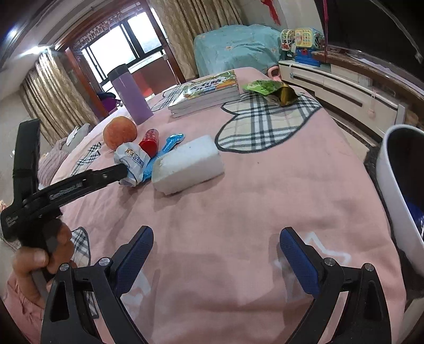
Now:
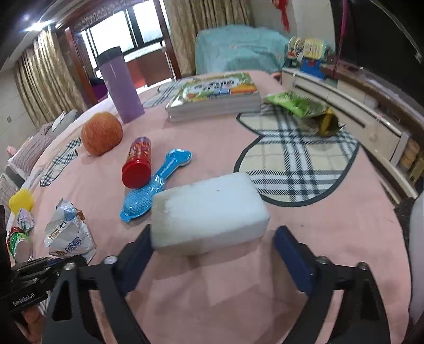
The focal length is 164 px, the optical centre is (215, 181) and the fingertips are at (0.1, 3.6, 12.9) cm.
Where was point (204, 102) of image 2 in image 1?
[196, 98]
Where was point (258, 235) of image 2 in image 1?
[220, 170]
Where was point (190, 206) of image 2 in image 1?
[173, 158]
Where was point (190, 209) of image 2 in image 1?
[173, 159]
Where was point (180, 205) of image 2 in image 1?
[168, 159]
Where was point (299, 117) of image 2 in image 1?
[265, 96]
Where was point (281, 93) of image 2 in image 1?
[254, 81]
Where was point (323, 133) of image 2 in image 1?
[284, 103]
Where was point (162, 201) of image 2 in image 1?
[159, 160]
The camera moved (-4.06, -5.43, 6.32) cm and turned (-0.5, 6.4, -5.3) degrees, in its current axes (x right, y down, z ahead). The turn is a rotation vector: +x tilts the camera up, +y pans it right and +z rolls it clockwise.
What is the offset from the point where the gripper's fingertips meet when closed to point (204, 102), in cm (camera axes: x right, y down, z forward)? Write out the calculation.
Same point in image 1: (196, 98)
Lens distortion: significant, but it mostly cancels in the depth
Corrected for the turn = (196, 98) rotated by (0.5, -6.4, 5.3) degrees = (185, 92)
Parallax in x = 185 - 204 = -19 px
Pixels from centre = 185 - 215 = -30 px
Depth = (focal length × move right - pixels from centre × move ahead) / parallax = (164 × (-4.06) - (-30) × 6.32) / (-19) = (-665.84 - (-189.6)) / (-19) = -476.24 / (-19) = 25.1 cm
Right of the camera ≈ -1.8 cm
Down from the camera ≈ -13.4 cm
Offset = (right, down, depth) - fingertips = (-1.8, -13.4, 25.1) - (0.1, 3.6, 12.9) = (-1.9, -17.0, 12.2) cm
If I closed now, would that point be between the fingertips? no
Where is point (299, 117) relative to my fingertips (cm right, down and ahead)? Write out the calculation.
Same point in image 1: (265, 96)
Lens distortion: too large to triangulate
Depth ≈ 18.5 cm
Right of the camera ≈ 11.2 cm
Down from the camera ≈ -8.6 cm
Offset = (right, down, depth) - fingertips = (11.2, -8.6, 18.5) - (0.1, 3.6, 12.9) = (11.1, -12.2, 5.6) cm
If I closed now, would that point be between the fingertips? no
